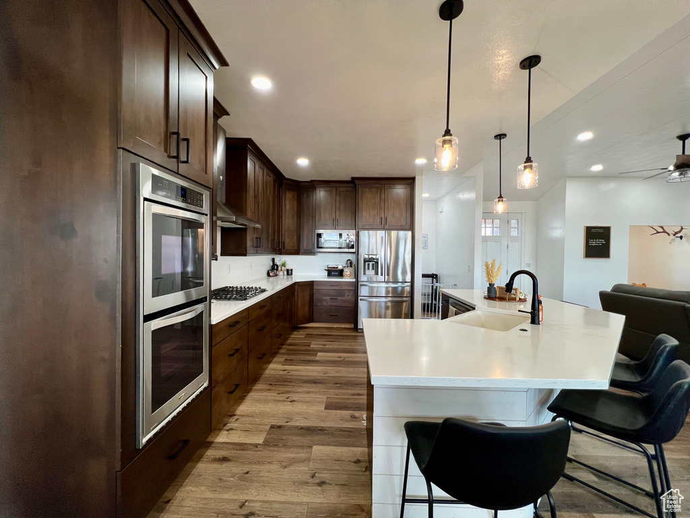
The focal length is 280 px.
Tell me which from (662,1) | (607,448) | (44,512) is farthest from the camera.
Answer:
(607,448)

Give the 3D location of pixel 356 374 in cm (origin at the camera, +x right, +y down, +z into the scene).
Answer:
(13, 125, 302)

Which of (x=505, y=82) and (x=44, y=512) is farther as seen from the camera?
(x=505, y=82)

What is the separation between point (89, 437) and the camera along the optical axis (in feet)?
3.58

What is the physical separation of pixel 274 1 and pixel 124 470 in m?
2.23

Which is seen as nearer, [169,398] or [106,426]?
[106,426]

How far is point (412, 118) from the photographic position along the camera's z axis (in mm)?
2637

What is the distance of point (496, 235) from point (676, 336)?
14.9 ft

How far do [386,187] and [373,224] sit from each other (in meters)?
0.68

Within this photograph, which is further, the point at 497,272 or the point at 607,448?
the point at 497,272

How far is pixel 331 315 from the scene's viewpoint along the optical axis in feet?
16.2

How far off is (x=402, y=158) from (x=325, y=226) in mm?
1905

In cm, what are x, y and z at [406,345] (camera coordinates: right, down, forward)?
(28, 40, 127)

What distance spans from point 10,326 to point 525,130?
4218mm

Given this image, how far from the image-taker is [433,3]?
4.58ft

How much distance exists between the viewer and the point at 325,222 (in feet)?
16.8

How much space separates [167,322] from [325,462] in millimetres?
1284

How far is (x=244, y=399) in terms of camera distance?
98.1 inches

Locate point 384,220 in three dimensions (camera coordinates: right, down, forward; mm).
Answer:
(678, -666, 4789)

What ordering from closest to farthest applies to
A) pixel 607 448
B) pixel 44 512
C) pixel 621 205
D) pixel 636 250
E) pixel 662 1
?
1. pixel 44 512
2. pixel 662 1
3. pixel 607 448
4. pixel 621 205
5. pixel 636 250

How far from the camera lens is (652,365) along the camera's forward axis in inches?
60.3

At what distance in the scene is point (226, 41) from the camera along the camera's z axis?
1.67 metres

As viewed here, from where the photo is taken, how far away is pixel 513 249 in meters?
6.96
